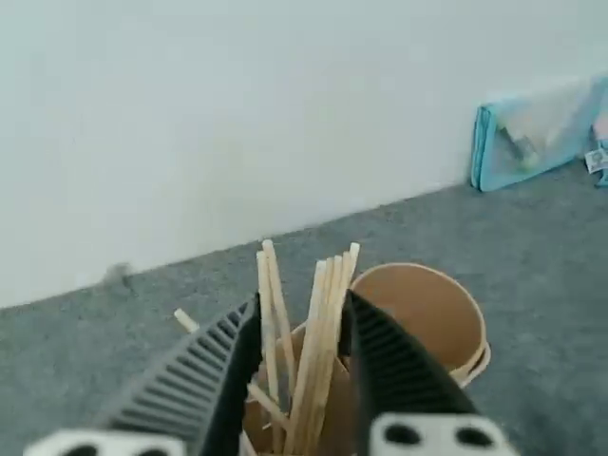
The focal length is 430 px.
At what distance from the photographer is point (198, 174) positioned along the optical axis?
43.5cm

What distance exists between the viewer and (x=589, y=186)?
0.517m

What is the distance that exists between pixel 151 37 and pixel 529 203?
430 mm

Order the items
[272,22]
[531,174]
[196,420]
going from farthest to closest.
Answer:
[531,174] > [272,22] > [196,420]

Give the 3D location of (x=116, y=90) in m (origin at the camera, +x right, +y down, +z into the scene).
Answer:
(-0.156, -0.117, 0.363)

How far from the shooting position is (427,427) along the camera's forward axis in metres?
0.073

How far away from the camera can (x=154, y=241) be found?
0.466 metres

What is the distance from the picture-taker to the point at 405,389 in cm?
8.5

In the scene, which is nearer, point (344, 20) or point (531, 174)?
point (344, 20)

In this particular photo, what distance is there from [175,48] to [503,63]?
35.3cm

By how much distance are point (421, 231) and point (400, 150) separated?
0.104 meters

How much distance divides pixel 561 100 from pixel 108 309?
1.834 ft

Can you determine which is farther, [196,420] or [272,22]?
[272,22]

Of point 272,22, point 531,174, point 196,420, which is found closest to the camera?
point 196,420

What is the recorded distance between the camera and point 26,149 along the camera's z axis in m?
0.367

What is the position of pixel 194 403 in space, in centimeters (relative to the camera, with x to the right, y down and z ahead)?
(-2.0, 3.3, 8.2)

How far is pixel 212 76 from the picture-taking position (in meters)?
0.382

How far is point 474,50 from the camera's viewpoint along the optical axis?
1.491 feet

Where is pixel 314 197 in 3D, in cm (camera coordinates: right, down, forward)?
(1.6, -3.8, 50.9)

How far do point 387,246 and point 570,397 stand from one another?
205mm

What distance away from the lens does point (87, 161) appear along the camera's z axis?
0.391 meters

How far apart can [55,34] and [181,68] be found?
3.74 inches

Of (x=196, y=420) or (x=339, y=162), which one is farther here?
(x=339, y=162)
